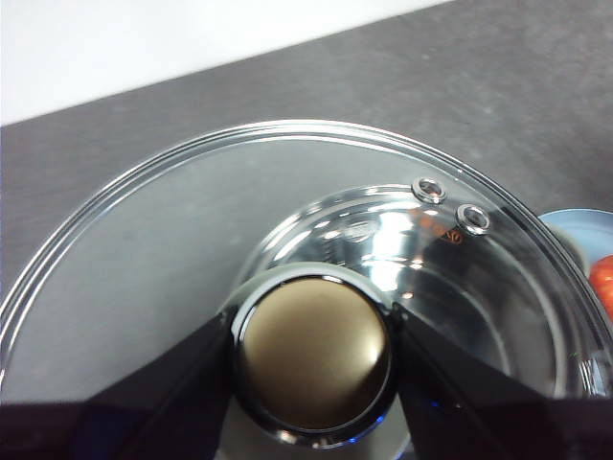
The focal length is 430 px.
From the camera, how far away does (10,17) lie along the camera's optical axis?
553 mm

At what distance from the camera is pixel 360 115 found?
628mm

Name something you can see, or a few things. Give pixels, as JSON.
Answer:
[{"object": "glass lid", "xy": [154, 249]}]

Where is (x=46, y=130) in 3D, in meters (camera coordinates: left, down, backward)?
(0.399, -0.149, -0.653)

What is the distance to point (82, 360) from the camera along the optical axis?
0.175m

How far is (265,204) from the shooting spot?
17.6 centimetres

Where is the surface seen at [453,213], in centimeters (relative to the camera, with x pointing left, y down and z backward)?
(-5.4, -0.7, -16.8)

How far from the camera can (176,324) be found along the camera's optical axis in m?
0.167

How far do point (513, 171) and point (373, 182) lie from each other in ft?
1.447

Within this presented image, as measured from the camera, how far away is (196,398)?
0.092m

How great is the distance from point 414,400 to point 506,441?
1.55 inches

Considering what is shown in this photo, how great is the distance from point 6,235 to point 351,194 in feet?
1.768

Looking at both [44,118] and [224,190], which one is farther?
[44,118]

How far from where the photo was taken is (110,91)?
2.206ft

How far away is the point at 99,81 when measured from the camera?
2.149 feet

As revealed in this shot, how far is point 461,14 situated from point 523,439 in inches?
33.44

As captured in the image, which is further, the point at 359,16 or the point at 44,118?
the point at 359,16

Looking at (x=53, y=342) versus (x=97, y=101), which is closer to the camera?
(x=53, y=342)
